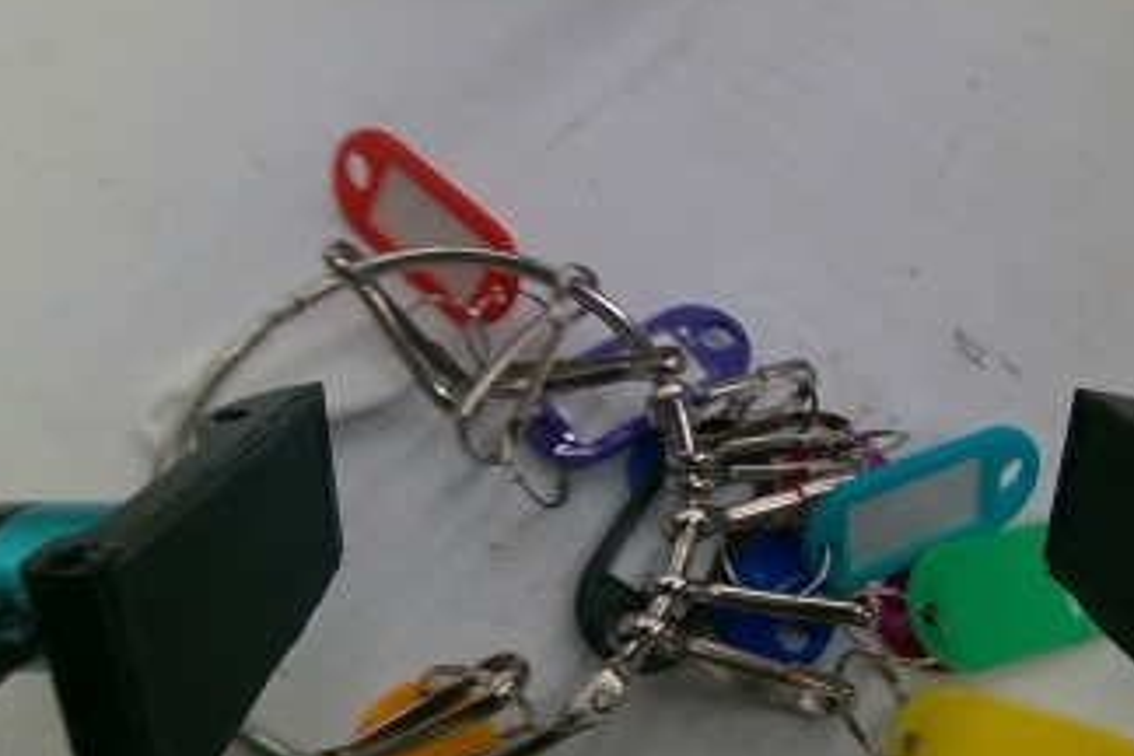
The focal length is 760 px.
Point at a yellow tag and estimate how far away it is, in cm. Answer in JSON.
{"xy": [985, 747], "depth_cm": 11.7}
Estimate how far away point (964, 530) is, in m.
0.137
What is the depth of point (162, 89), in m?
0.165
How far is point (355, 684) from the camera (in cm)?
12.0
